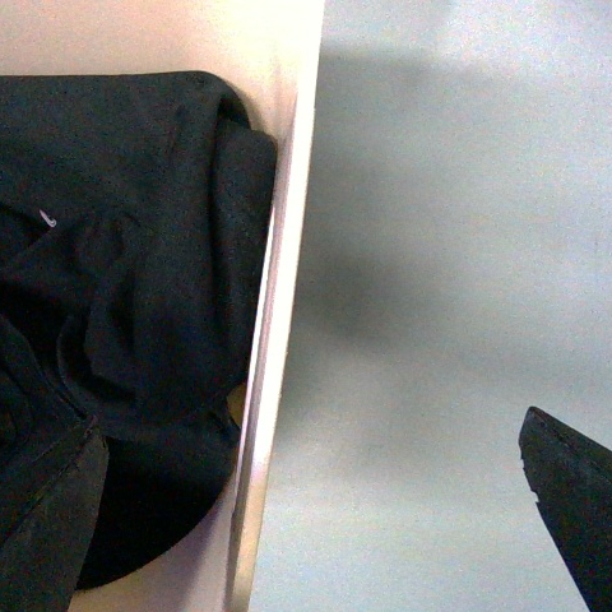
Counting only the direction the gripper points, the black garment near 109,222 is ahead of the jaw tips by 181 mm.
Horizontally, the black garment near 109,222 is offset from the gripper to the left.
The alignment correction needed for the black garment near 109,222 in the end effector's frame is 88 mm to the left and 24 mm down.
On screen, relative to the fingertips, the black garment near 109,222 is higher.
